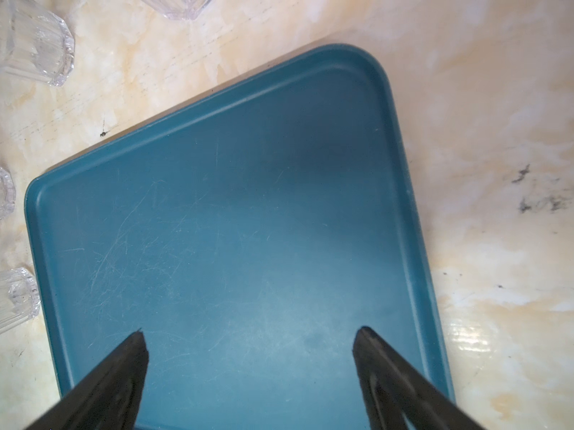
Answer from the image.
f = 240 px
(1) How far should the hand move laterally to line up with the dark teal tray at pixel x=227, y=233?
Solution: 0.8 inches to the left.
(2) In the direction the gripper is pointing, how far off is the dark teal tray at pixel x=227, y=233?
Solution: About 4.0 inches.
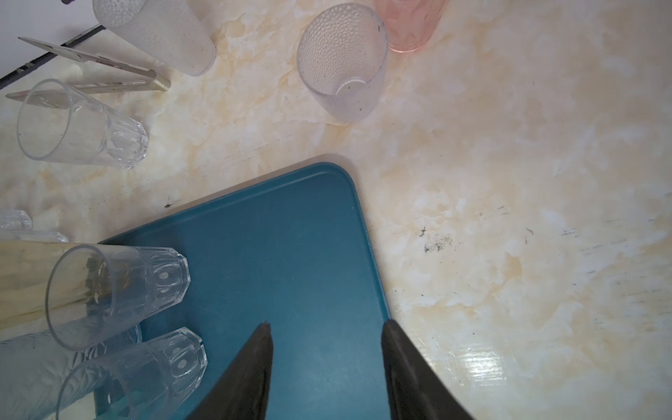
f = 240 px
(3) How far should the hand move laterally to line up with the teal-blue tray at pixel x=274, y=245?
Solution: 2.5 inches to the left.
(4) In the direction the gripper is pointing, how far off is the frosted tumbler at pixel x=115, y=286?
Solution: About 3.6 inches.
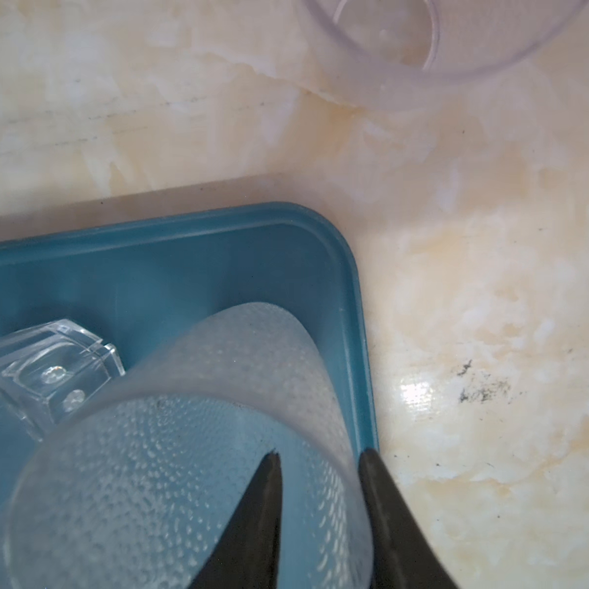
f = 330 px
(5) How far should the hand move laterally to line up with the frosted tumbler at pixel x=399, y=52?
Solution: 1.3 inches to the right.
(6) In the direction the gripper is pointing, how far off is the frosted tumbler at pixel x=399, y=52?
Solution: About 4.1 inches.
